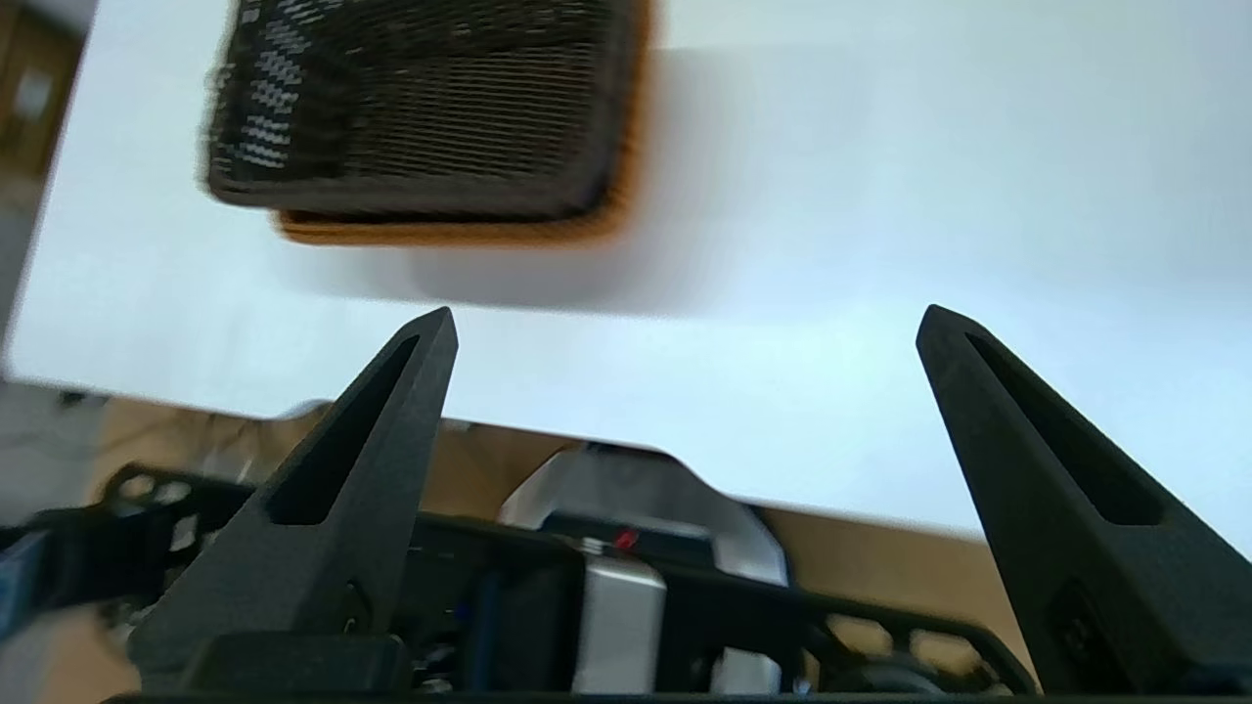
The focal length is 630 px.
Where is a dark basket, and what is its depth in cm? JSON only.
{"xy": [421, 109], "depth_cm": 52.5}
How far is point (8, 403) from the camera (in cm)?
123.2
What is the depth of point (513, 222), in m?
0.43
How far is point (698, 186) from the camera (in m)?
0.48
